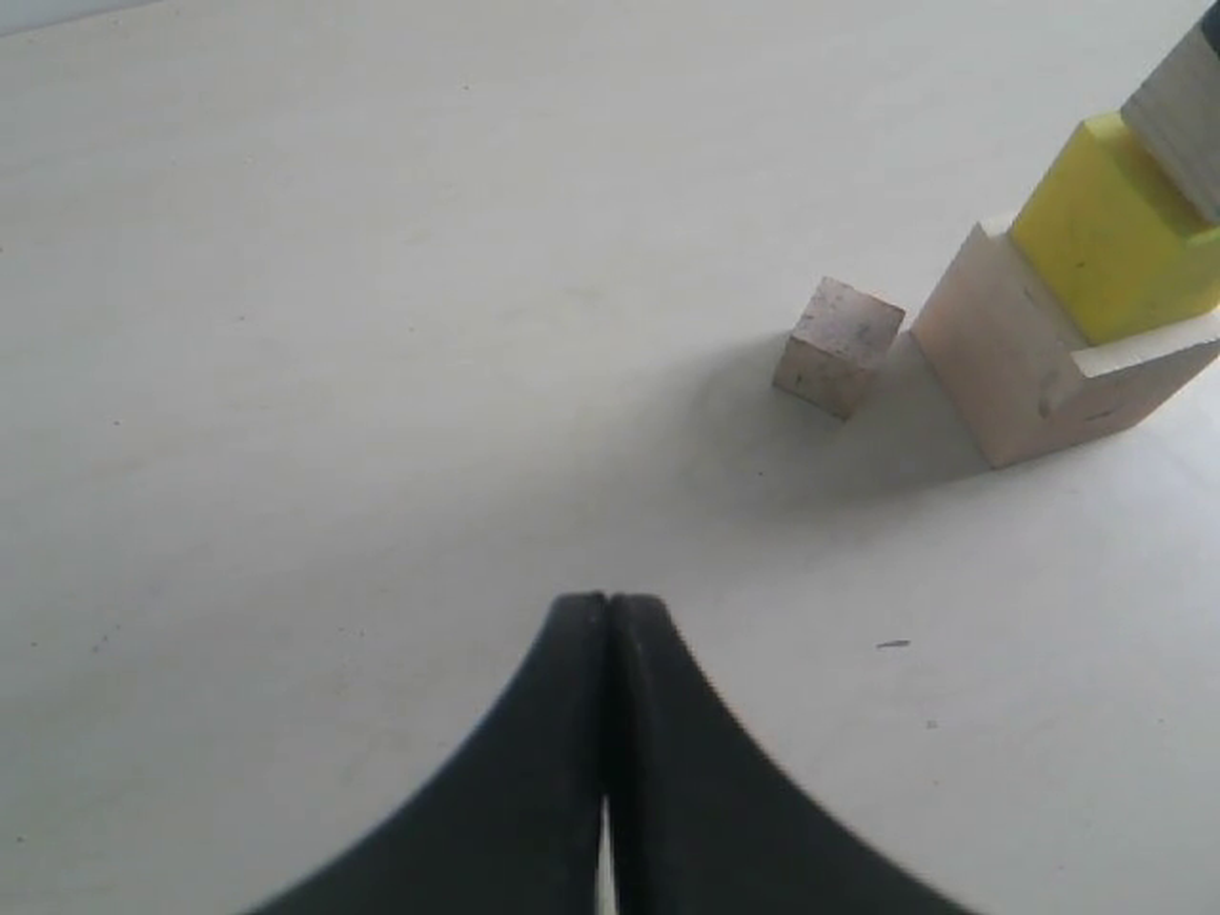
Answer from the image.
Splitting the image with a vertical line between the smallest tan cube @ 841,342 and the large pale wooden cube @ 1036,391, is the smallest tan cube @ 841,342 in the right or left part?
Left.
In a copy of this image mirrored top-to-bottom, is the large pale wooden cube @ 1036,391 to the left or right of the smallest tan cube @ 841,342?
Right.
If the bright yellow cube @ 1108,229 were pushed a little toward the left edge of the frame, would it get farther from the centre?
No.
